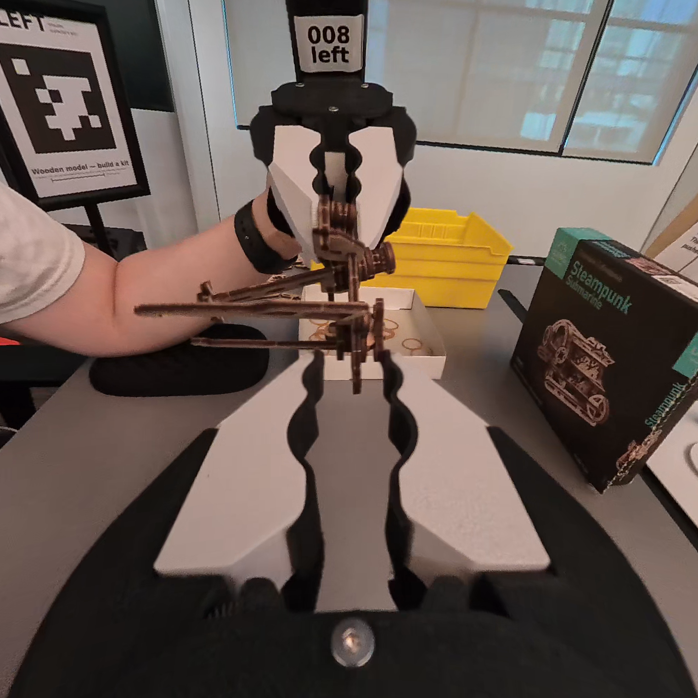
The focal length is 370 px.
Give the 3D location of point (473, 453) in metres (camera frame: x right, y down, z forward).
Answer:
(0.029, 0.025, 0.084)

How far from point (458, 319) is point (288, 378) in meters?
0.494

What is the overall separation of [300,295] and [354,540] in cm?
41.7

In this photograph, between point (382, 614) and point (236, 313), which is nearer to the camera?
point (382, 614)

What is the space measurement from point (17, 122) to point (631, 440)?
3.273 ft

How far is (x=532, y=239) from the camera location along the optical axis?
2.992 metres

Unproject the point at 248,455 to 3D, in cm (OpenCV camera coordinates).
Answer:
(-2.3, 2.5, 8.4)

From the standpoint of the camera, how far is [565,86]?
2559 mm

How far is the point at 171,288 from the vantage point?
37.6 cm

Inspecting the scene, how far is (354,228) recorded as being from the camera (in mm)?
152

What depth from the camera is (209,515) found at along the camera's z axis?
70 millimetres

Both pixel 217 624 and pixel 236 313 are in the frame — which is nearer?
pixel 217 624

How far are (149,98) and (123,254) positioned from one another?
1.822 feet

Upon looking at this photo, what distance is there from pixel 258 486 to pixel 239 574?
0.061ft

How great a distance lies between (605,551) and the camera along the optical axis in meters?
0.061

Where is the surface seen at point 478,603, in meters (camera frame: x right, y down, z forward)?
(0.023, 0.044, 0.060)

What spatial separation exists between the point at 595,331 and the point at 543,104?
299.4 centimetres

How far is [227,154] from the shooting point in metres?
2.674

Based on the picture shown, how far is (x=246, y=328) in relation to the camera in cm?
47.9

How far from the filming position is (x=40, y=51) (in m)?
0.688
